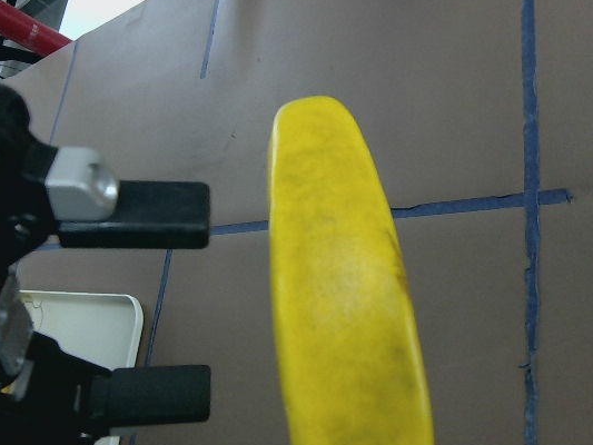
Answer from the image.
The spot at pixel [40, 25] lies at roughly one thousand one hundred twenty-nine millimetres from the camera.
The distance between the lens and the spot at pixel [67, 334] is six hundred eighty-three millimetres.
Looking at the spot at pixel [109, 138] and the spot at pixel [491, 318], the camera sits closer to the spot at pixel [491, 318].
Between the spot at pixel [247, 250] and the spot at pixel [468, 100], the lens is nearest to the spot at pixel [468, 100].
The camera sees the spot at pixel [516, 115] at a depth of three hundred sixty-eight millimetres.
